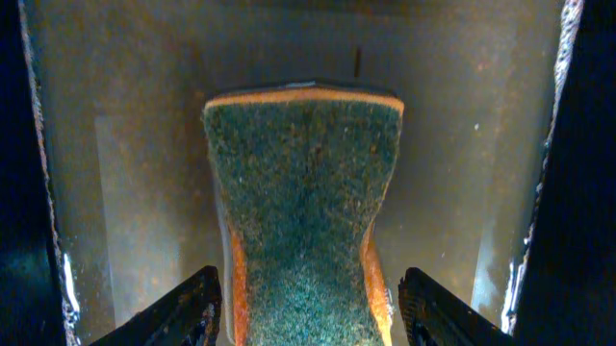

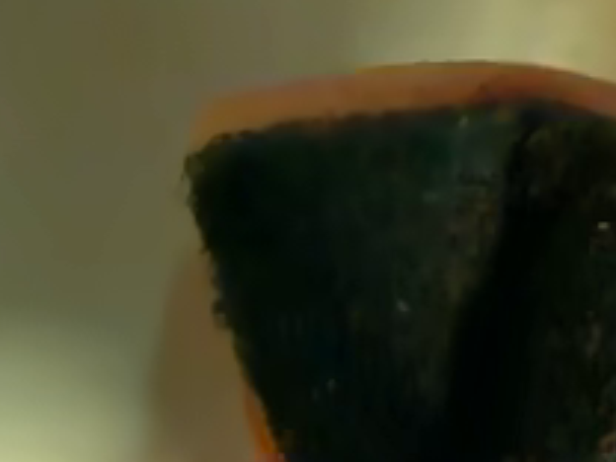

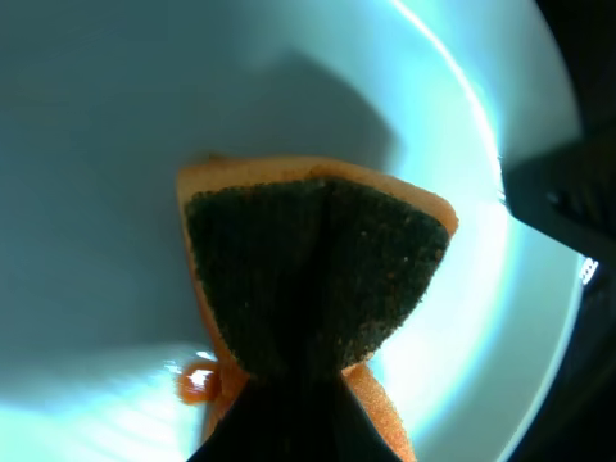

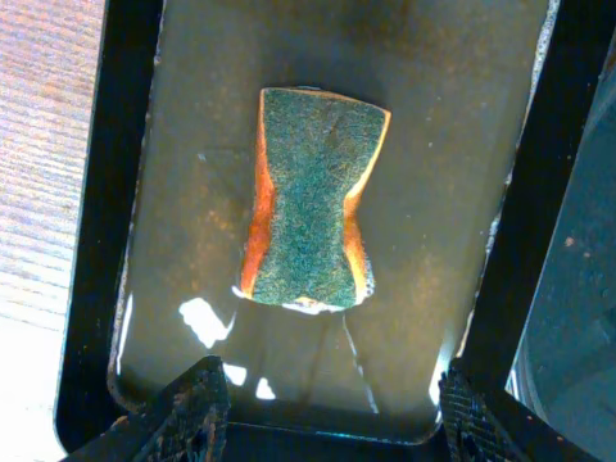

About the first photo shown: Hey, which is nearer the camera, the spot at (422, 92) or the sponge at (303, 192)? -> The closer one is the sponge at (303, 192).
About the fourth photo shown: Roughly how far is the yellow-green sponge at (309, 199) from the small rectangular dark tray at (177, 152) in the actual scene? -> It comes to 6.7 cm.
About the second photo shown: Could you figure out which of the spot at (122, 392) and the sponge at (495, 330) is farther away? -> The spot at (122, 392) is farther.
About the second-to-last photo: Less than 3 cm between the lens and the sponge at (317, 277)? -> No.
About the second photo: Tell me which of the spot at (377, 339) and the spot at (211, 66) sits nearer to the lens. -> Going with the spot at (377, 339).
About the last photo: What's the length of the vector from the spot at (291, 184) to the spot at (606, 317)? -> ~19.3 cm
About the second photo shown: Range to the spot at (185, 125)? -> 13.0 cm from the camera.
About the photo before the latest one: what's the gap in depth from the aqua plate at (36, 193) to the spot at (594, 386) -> 8.6 cm.
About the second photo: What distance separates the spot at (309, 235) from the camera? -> Maybe 7.4 cm.
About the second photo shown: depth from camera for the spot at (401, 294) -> 7.3 cm or so.
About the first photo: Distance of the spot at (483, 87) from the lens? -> The depth is 10.6 cm.
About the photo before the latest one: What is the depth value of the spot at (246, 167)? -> About 9.2 cm from the camera.
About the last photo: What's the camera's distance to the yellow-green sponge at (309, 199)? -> I'd estimate 17.0 cm.
